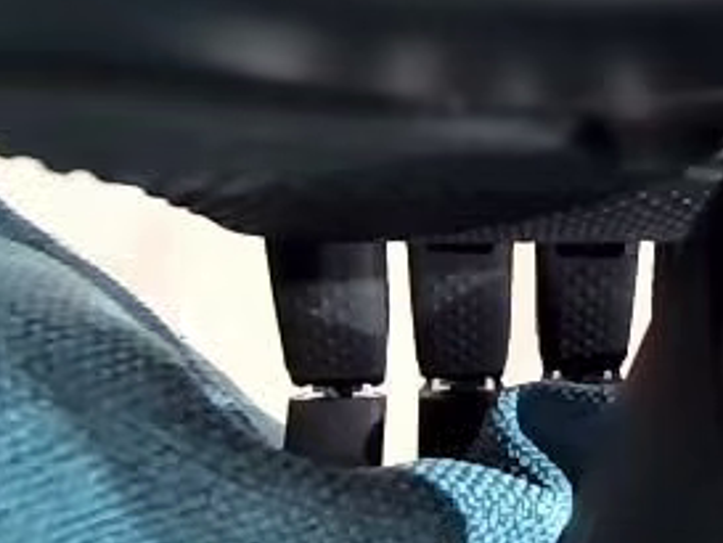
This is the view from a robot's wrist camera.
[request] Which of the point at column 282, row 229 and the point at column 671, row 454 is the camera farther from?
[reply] The point at column 282, row 229
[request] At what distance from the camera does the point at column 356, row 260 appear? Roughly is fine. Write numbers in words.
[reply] One hundred thirty-nine millimetres
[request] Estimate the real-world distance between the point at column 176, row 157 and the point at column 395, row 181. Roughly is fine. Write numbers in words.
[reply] Eighteen millimetres
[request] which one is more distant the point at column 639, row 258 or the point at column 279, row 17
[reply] The point at column 639, row 258
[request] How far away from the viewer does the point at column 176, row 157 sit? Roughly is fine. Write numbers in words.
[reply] Seventy-three millimetres
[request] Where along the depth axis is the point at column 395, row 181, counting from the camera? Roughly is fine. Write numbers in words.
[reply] Seventy-five millimetres
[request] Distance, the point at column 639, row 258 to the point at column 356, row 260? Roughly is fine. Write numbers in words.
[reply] Forty-nine millimetres
